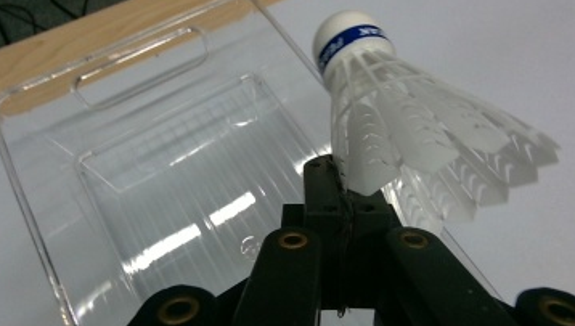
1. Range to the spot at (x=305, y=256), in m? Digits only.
0.069
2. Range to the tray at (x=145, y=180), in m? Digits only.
0.249
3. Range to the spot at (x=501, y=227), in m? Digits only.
0.235
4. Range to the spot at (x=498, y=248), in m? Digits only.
0.229
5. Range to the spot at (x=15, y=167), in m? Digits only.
0.253
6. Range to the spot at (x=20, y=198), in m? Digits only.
0.244
